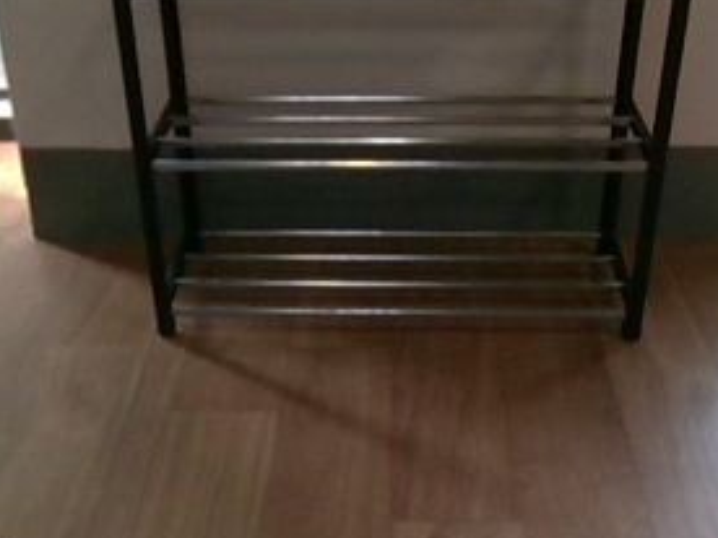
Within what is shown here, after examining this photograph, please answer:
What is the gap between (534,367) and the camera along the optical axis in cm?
103.4

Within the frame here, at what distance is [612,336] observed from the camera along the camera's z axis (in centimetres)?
109.2

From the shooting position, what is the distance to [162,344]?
1.07 m

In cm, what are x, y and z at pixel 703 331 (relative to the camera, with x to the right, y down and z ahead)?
(36.7, 6.7, 109.6)

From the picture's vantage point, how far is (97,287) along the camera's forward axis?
3.883 ft

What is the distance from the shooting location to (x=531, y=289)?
1.18 meters

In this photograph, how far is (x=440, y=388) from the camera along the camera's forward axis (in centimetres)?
100.0

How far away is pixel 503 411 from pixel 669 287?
33.3 centimetres

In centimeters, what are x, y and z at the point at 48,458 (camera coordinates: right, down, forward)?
(-27.3, 16.8, 90.4)

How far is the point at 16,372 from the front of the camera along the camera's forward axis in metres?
1.02

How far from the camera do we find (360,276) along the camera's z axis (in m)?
1.20

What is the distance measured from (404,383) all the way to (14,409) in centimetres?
37.1

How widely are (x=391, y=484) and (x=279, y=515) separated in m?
0.10

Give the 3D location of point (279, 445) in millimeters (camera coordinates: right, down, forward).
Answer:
(-71, 159, 919)

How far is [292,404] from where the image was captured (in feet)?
3.21
